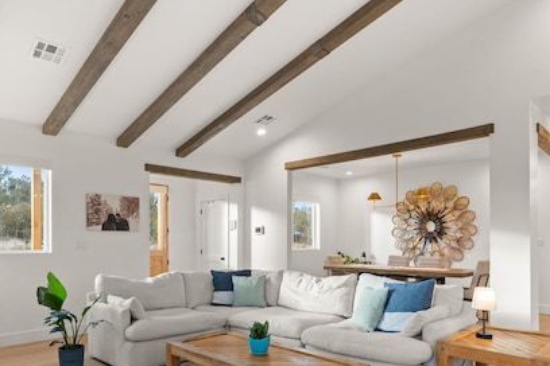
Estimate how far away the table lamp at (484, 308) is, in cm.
302.7
